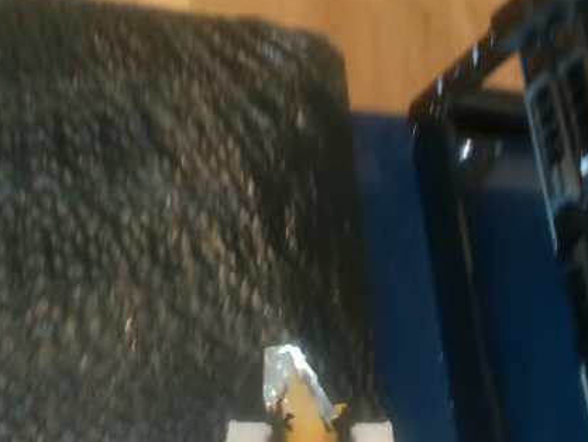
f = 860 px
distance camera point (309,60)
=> 57.0 cm.
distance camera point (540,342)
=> 59.5 cm.
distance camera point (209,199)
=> 50.7 cm.
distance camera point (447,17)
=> 197.3 cm.
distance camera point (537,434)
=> 59.0 cm.
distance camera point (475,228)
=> 60.8 cm.
